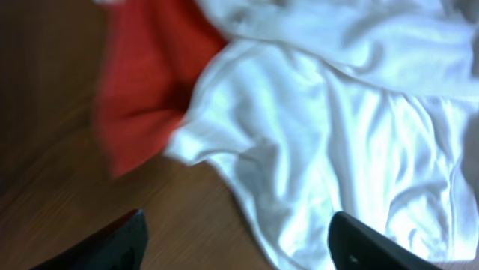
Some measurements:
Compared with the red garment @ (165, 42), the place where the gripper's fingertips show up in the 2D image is lower.
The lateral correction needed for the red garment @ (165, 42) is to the left.
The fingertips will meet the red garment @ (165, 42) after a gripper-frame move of 56 millimeters left, 58 millimeters up and 128 millimeters forward.
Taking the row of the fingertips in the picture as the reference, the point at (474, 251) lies below it.
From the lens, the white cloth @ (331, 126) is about 202 millimeters away.
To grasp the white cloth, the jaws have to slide right.
